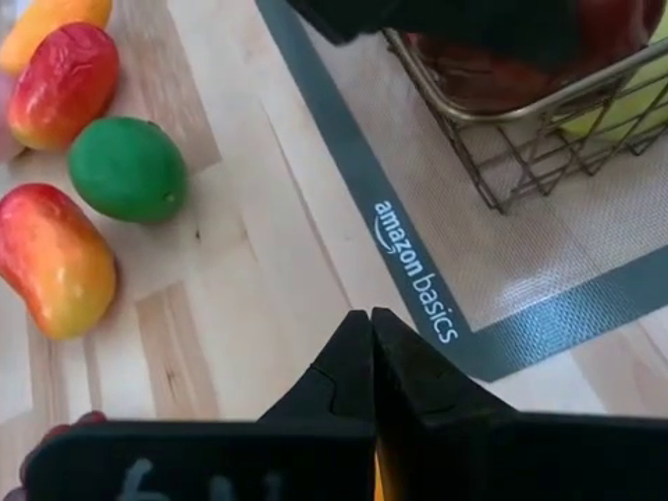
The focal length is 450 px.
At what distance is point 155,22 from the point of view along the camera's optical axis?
1.348ft

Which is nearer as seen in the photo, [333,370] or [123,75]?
[333,370]

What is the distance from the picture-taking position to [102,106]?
0.37 m

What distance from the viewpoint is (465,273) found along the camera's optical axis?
246mm

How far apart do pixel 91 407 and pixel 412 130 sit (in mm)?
266

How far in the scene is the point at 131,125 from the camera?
0.28m

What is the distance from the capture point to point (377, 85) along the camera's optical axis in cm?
31.2

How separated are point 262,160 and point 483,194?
0.15m

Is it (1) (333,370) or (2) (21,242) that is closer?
(1) (333,370)

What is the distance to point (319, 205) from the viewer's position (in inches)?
11.31

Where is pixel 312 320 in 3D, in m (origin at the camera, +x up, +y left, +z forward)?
(-0.040, 0.012, 0.258)

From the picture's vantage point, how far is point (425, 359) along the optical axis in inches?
3.08

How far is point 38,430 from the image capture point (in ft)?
0.91

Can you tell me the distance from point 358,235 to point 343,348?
19.2cm

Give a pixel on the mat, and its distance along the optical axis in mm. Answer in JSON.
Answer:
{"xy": [592, 301], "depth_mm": 224}

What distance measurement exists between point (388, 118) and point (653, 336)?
190mm

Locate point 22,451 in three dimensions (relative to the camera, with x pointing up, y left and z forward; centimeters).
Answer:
(-12.6, 19.6, 27.5)

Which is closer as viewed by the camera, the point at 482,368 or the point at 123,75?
the point at 482,368
